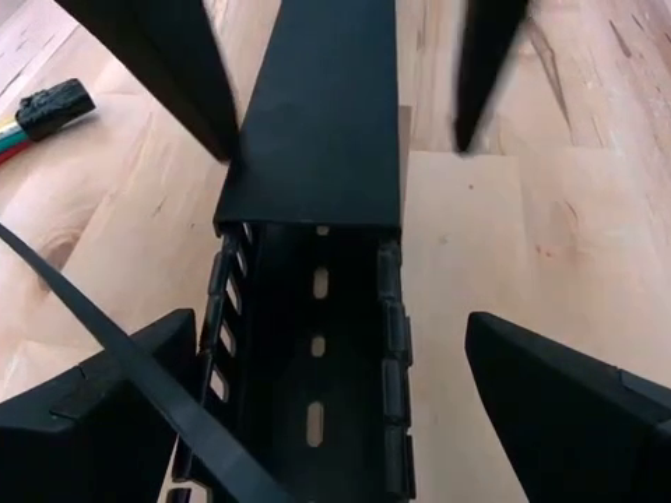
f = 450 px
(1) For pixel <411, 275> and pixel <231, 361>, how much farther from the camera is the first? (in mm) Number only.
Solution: 57
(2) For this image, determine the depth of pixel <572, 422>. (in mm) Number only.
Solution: 76
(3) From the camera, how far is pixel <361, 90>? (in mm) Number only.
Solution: 144
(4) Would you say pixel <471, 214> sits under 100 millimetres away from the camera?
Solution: No.
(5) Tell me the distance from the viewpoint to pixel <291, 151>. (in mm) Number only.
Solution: 129
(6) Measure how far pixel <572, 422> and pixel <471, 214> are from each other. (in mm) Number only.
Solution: 116
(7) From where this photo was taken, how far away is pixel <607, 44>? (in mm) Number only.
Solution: 248
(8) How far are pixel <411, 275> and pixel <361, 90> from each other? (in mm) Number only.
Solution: 67
